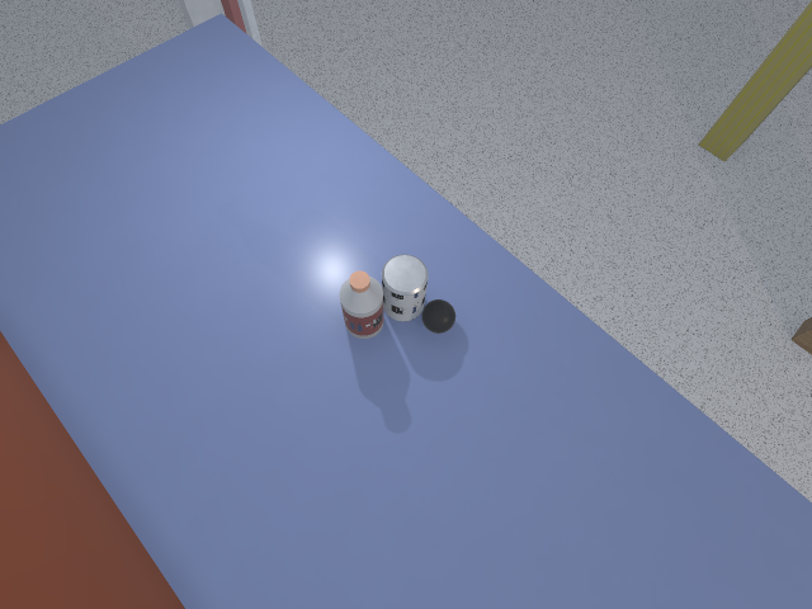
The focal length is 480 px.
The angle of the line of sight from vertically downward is 26°.
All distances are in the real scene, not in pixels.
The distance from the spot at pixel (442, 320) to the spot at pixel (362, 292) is 0.153 metres.
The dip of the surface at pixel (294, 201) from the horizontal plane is 0°.
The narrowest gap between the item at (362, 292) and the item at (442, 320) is 0.065 metres.
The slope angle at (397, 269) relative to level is 0°.
